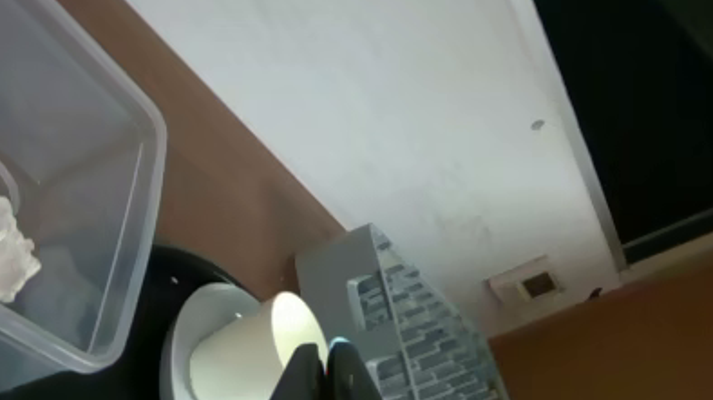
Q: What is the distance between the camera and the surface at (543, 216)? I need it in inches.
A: roughly 40.3 inches
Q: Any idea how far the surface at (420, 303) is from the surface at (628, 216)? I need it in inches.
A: roughly 19.1 inches
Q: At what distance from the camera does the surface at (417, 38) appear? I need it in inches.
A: roughly 27.8 inches
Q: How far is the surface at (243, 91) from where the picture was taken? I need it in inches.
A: roughly 28.3 inches
